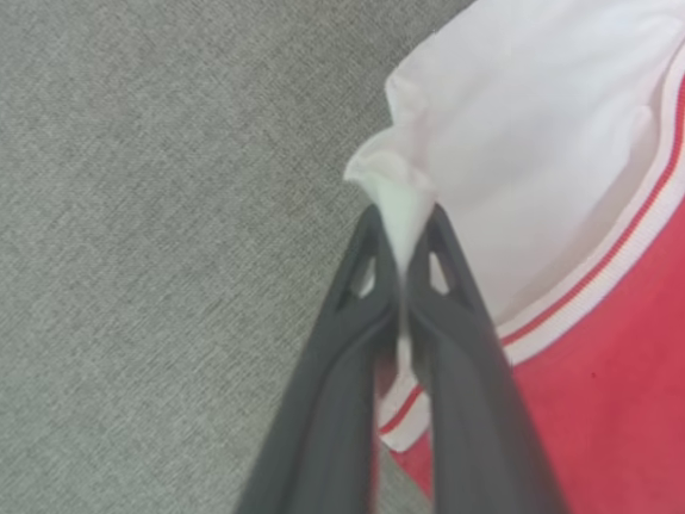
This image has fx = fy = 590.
The surface at (480, 14) is at a depth of 16cm.
The range from the camera to the surface at (664, 496) is 17cm.
The surface at (179, 25) appears at a camera distance of 18cm.
The photo places the surface at (597, 296) at a depth of 16cm.
In camera coordinates, the surface at (0, 81) has a depth of 20cm.
Looking through the camera, the surface at (386, 116) is about 17cm away.
In camera coordinates, the surface at (273, 6) has a depth of 17cm.
